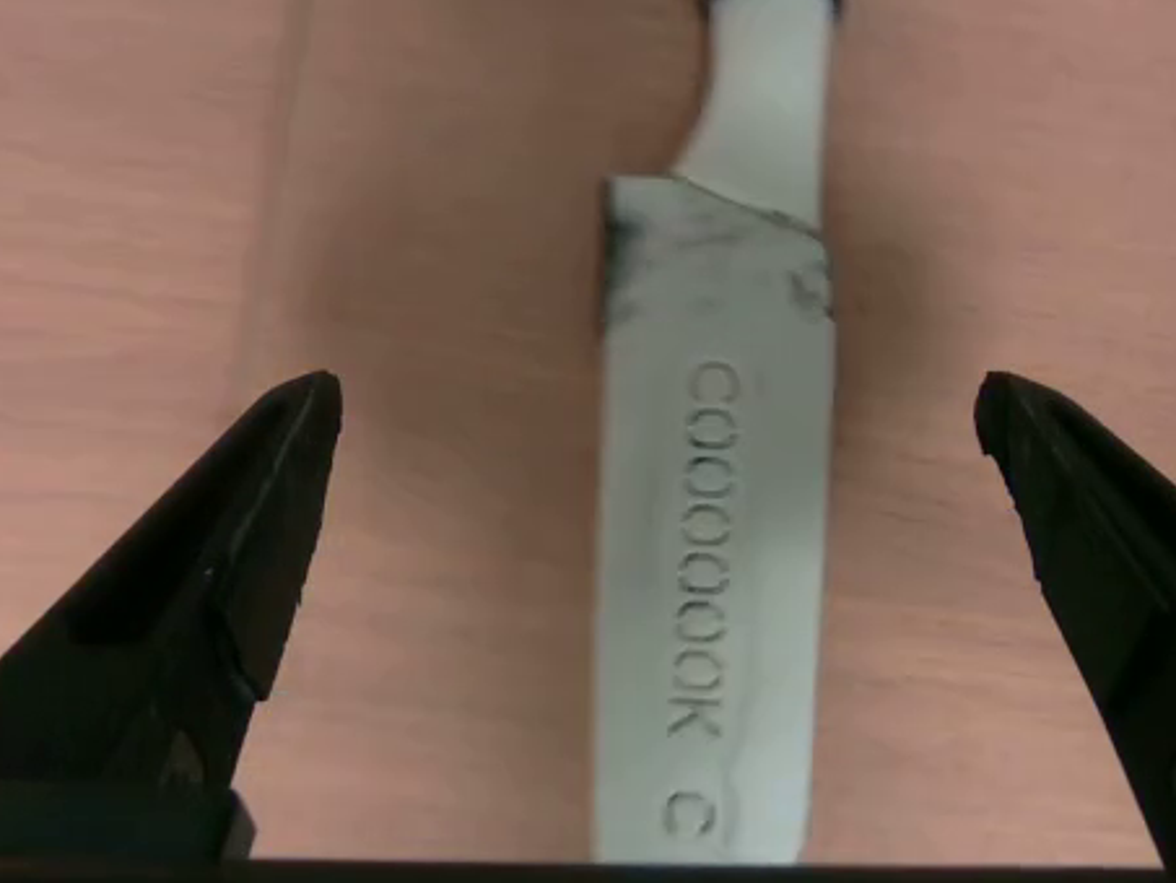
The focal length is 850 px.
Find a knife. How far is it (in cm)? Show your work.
Position in the image: (717, 263)
Edges: (606, 402), (829, 407)
Span in pixels = √((829 - 606)² + (407 - 402)²) = 223 px
Real span ≈ 4.7 cm
Distance from the camera = focal length · real span / span in pixels = 850 · 4.7 / 223 = 17.9 cm
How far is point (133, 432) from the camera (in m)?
0.184
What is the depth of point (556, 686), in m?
0.181
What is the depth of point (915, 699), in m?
0.184
